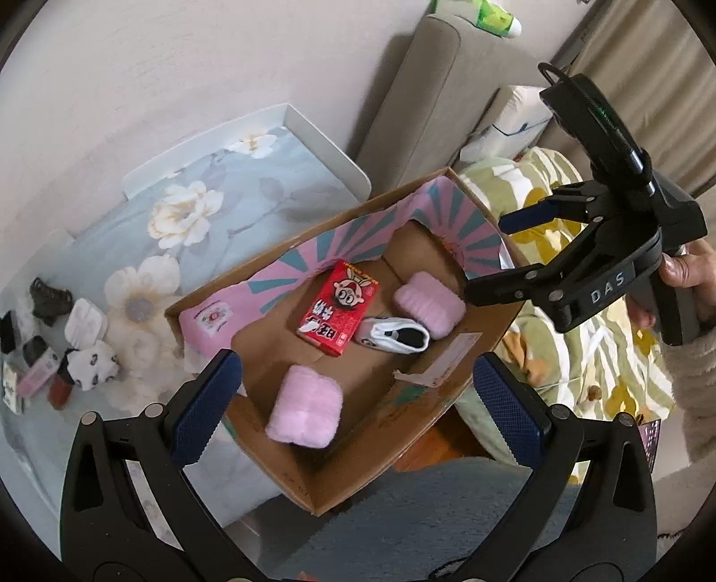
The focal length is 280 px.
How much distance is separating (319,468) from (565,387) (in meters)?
0.866

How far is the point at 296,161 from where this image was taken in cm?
36.0

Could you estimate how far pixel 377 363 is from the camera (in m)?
0.293

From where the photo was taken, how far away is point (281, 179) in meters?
0.346

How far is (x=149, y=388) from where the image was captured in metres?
0.212

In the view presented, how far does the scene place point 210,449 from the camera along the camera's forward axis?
0.693 feet

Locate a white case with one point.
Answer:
[84, 323]

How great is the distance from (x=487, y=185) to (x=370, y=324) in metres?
0.485

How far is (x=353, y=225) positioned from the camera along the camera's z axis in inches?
10.07

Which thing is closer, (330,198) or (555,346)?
(330,198)

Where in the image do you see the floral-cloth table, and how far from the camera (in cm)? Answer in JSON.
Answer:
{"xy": [251, 178], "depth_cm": 33.5}

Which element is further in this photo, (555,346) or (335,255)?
(555,346)

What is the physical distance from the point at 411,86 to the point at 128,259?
1.653 feet

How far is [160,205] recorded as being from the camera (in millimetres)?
286

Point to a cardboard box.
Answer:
[451,389]

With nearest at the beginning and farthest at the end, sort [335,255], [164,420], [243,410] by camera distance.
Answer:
[164,420] < [243,410] < [335,255]

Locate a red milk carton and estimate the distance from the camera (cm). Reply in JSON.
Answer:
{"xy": [338, 306], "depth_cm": 27.2}

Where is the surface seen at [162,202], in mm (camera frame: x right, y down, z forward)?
(-259, -122, 288)

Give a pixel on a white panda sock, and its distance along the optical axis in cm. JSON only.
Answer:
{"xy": [395, 335], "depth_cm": 27.3}

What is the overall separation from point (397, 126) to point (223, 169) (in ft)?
1.055

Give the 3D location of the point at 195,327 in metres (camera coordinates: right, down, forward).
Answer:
(-0.126, 0.027, 0.190)

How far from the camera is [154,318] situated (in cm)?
24.0
